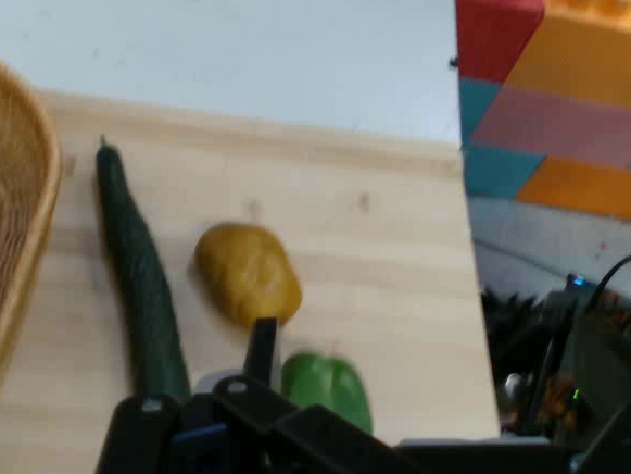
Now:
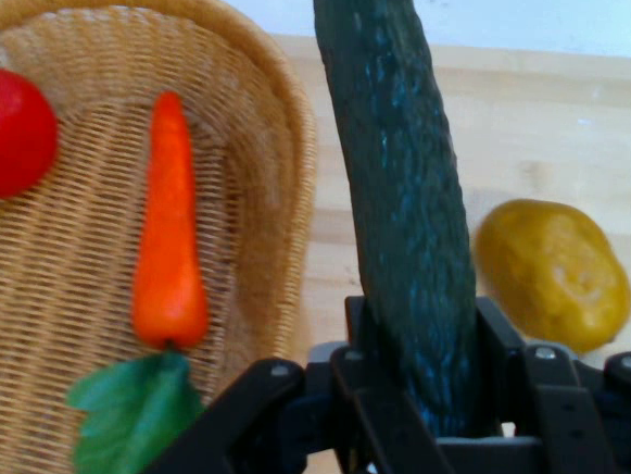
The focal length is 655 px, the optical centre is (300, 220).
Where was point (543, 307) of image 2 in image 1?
[232, 298]
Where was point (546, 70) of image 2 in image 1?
[273, 134]
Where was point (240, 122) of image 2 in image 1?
[11, 156]
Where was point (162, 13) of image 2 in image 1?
out of view
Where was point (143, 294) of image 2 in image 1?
out of view
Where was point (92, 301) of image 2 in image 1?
out of view
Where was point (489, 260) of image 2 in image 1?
[201, 267]
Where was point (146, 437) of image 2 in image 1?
out of view
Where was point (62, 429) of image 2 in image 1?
out of view
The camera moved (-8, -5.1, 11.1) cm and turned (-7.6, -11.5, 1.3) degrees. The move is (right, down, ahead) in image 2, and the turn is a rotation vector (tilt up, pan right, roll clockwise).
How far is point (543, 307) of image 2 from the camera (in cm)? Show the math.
Same point in image 1: (232, 298)
Lens distortion: small
With the camera's turn undone = (232, 298) rotated by (7.6, 11.5, -1.3) degrees = (365, 210)
Disparity in x = 365 - 543 = -178 px
Pixels from centre = 365 - 300 = 65 px
Depth = (focal length * move right - pixels from centre * move ahead) / disparity = (655 * (-8) - 65 * 11.1) / (-178) = (-5240 - 721.5) / (-178) = -5961.5 / (-178) = 33.5 cm
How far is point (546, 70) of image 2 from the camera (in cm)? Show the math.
Same point in image 1: (273, 134)
Lens distortion: small
With the camera's turn undone = (273, 134) rotated by (7.6, 11.5, -1.3) degrees = (404, 41)
Disparity in x = 404 - 546 = -142 px
Pixels from centre = 404 - 300 = 104 px
Depth = (focal length * move right - pixels from centre * move ahead) / disparity = (655 * (-8) - 104 * 11.1) / (-142) = (-5240 - 1154.4) / (-142) = -6394.4 / (-142) = 45.0 cm
